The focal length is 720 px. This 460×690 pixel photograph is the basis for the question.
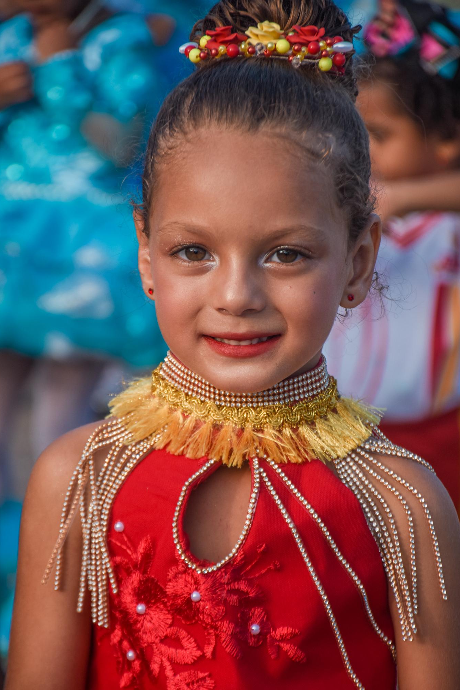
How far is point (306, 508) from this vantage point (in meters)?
1.21

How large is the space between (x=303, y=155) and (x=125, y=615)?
832 mm

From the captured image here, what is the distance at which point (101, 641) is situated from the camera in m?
1.30

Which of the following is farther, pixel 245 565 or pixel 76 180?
pixel 76 180

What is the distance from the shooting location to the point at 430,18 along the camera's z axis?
265 centimetres

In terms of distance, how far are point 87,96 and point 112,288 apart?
72cm

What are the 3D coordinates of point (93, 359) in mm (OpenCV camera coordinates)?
(-541, 56, 2857)

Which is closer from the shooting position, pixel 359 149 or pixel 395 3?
pixel 359 149

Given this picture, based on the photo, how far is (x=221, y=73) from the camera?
1189 mm

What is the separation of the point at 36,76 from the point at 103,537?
6.65 ft

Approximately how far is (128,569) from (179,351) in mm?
391

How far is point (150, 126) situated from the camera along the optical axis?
1371 millimetres

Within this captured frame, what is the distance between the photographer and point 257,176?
1096 mm

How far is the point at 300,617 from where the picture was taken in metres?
1.19

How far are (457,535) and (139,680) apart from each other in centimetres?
61

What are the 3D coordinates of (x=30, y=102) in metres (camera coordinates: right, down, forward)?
(-0.75, -0.92, 2.72)

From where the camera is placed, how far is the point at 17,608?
130cm

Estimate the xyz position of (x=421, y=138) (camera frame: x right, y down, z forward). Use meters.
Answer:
(0.71, -0.77, 2.66)

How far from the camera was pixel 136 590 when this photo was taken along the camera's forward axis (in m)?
1.23

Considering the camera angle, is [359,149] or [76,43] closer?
[359,149]

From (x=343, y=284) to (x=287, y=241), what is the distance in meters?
0.17
